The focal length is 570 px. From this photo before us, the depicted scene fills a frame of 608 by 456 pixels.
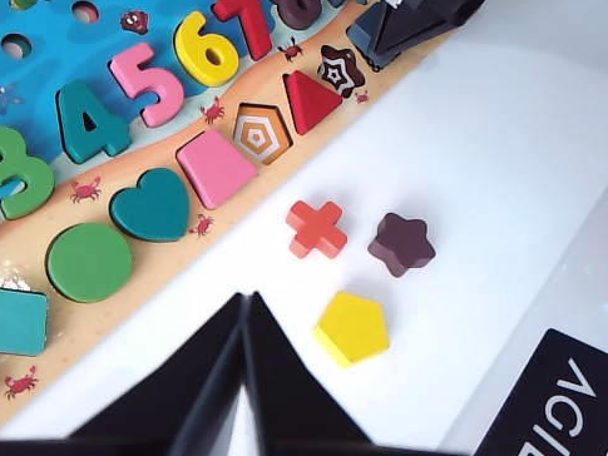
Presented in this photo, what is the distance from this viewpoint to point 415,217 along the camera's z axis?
12.59 inches

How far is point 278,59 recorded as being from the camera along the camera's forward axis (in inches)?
12.42

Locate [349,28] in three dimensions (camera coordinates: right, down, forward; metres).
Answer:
(0.027, -0.122, 0.347)

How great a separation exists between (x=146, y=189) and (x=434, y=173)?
0.565 feet

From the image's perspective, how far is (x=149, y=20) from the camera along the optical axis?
0.279 metres

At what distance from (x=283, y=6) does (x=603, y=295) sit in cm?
27.0

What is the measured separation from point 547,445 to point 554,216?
131mm

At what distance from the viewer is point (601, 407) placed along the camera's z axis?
13.33 inches

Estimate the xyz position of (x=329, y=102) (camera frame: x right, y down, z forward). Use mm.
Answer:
(14, -71, 318)

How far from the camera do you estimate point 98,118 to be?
0.812 feet

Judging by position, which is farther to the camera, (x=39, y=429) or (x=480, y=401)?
(x=480, y=401)

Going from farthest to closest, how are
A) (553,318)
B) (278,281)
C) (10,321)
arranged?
(553,318), (278,281), (10,321)

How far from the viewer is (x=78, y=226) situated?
0.234m

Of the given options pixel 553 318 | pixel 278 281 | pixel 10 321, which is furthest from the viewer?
pixel 553 318

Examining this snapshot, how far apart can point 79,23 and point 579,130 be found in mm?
326

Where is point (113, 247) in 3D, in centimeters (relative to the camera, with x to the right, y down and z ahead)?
(-8.1, 0.8, 23.9)

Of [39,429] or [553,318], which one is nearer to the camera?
[39,429]

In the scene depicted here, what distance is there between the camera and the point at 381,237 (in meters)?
0.293

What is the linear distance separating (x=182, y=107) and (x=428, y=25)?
5.24 inches

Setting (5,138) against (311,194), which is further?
(311,194)

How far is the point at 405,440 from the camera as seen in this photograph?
259mm

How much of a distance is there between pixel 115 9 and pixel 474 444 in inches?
11.20

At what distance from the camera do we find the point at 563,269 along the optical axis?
37.7 centimetres
